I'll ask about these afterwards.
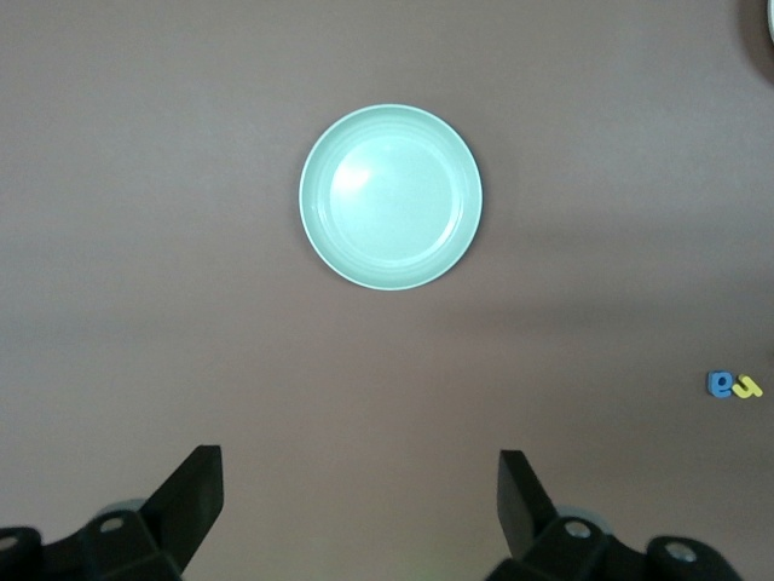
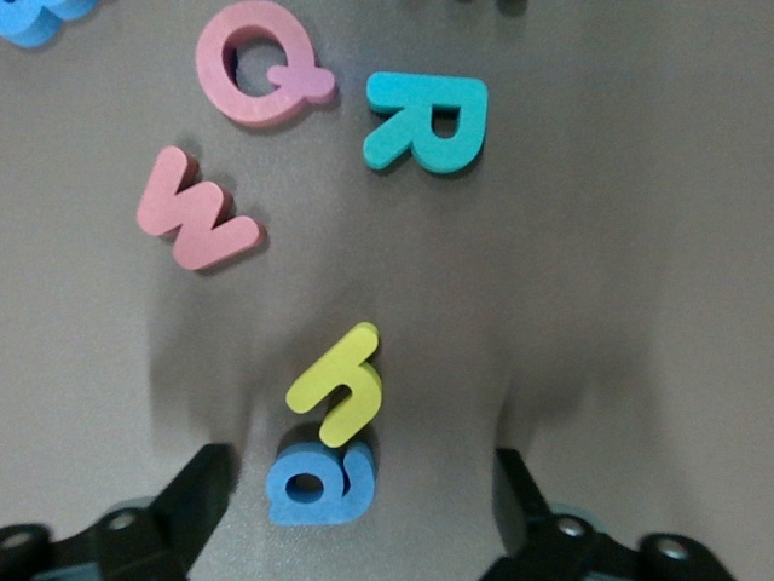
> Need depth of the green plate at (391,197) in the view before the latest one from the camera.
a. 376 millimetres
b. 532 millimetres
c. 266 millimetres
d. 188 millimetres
b
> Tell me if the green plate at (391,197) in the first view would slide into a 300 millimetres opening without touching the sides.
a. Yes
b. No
a
